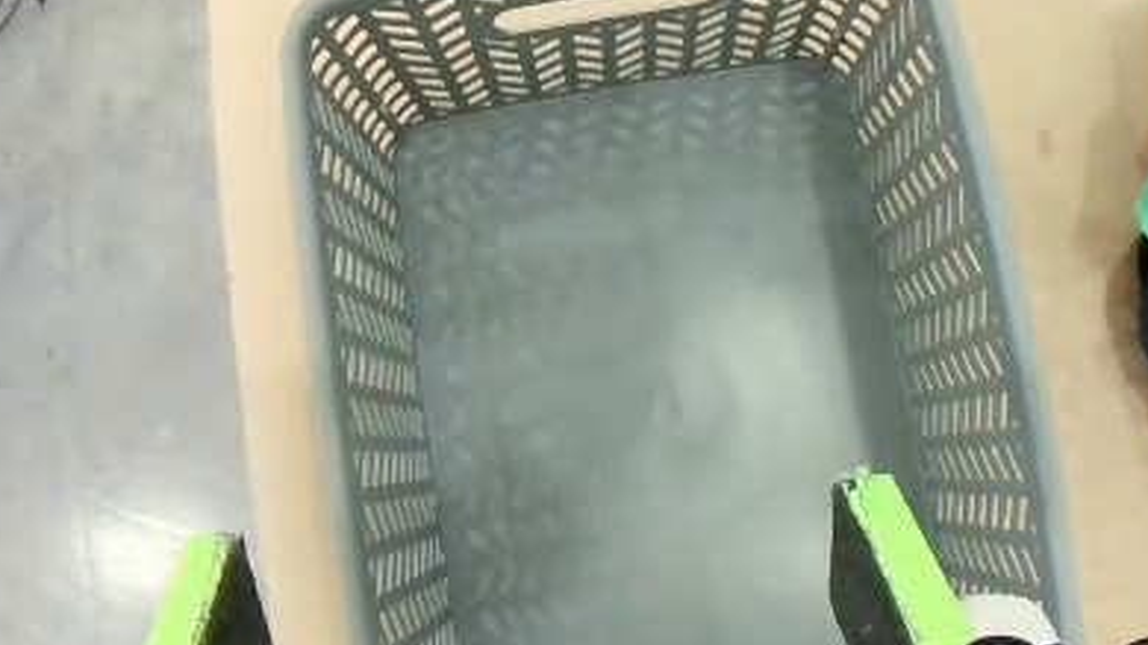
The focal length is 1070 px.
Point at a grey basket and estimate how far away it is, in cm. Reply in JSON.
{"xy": [660, 266], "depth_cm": 44.5}
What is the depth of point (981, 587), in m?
0.36
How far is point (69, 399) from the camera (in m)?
1.34
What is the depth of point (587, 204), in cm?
45.2
